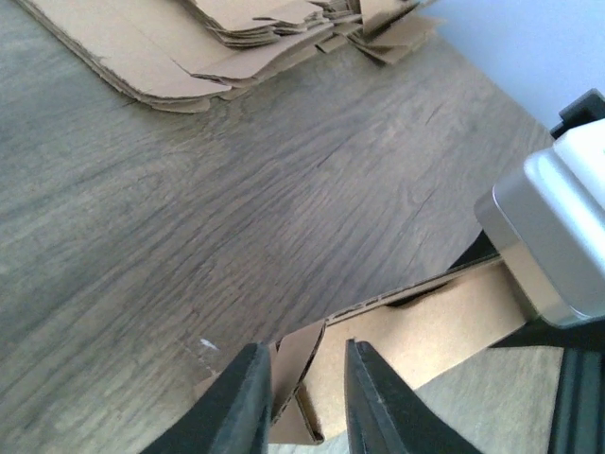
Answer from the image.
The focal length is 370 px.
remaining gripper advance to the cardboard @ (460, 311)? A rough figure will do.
5 cm forward.
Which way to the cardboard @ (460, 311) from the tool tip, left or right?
Right, I think.
